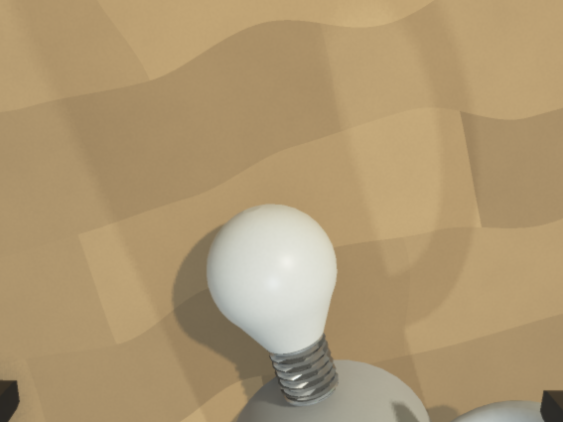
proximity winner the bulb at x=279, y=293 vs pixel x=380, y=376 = the bulb at x=279, y=293
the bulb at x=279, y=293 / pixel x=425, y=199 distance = 5.8 cm
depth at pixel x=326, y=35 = 15.3 cm
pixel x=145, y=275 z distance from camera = 16.8 cm
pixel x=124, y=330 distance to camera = 17.2 cm
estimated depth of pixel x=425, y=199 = 16.5 cm
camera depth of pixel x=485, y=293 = 17.3 cm
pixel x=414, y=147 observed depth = 16.1 cm
